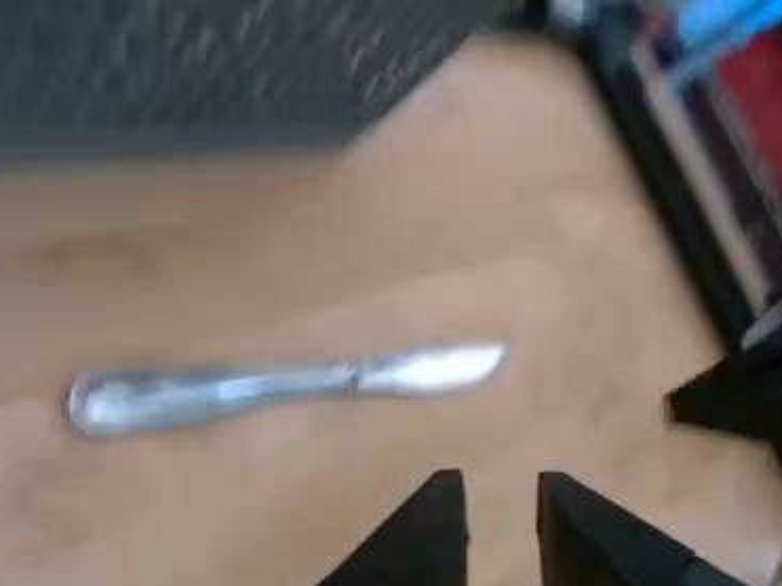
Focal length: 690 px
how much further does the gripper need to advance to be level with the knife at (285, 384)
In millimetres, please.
152 millimetres
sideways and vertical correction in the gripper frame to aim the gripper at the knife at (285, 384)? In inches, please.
left by 2.9 inches, then down by 1.3 inches
